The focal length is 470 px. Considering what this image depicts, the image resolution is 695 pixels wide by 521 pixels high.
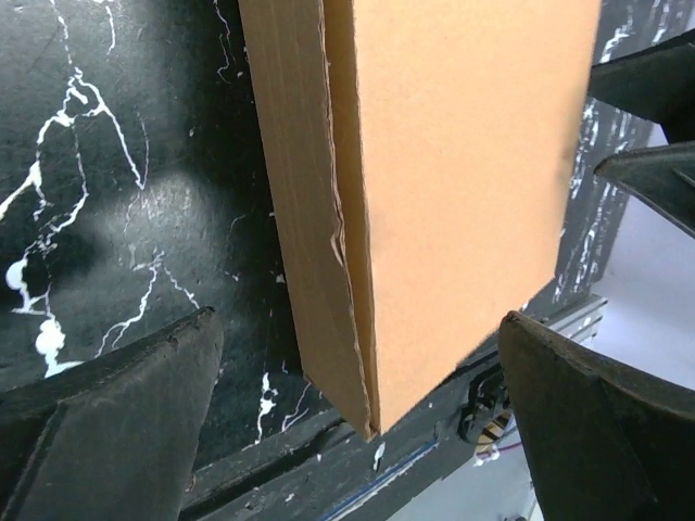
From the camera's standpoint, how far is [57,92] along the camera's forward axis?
142 mm

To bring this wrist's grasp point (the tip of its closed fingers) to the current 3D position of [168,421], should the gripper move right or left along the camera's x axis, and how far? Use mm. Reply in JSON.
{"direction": "left", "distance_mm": 45}

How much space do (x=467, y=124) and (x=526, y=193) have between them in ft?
0.26

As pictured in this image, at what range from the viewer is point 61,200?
15.3 centimetres

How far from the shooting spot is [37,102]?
14.0 centimetres

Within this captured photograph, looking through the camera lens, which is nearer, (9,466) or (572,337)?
(9,466)

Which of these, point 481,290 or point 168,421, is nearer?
point 168,421

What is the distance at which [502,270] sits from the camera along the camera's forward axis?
0.26m

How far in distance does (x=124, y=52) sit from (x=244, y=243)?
86 millimetres

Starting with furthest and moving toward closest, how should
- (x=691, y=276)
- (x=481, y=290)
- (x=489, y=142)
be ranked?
(x=691, y=276)
(x=481, y=290)
(x=489, y=142)

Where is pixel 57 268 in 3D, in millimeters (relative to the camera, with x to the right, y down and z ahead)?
(-96, 3, 158)

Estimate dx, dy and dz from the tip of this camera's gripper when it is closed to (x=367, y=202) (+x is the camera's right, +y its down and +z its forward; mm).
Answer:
(3, -39, 12)

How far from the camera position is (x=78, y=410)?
0.08 meters

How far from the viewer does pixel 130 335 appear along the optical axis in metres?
0.18

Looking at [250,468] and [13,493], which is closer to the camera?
[13,493]

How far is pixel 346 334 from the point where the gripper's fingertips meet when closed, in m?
0.05

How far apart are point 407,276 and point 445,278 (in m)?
0.03

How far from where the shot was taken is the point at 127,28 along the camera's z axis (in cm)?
14.9

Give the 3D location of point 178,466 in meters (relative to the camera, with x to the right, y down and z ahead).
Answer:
(-0.041, 0.051, 0.116)

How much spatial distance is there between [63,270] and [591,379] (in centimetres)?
16.0

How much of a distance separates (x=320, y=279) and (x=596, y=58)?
364mm

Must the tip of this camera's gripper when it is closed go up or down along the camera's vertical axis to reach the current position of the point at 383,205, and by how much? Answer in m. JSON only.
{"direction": "up", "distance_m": 0.039}

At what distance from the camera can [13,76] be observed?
13.4cm

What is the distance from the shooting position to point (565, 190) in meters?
0.28

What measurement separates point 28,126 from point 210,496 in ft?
0.66

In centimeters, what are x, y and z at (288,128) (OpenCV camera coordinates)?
(-2.1, -4.7, 17.0)

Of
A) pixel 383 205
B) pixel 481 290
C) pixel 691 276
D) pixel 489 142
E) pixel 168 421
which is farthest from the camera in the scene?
pixel 691 276
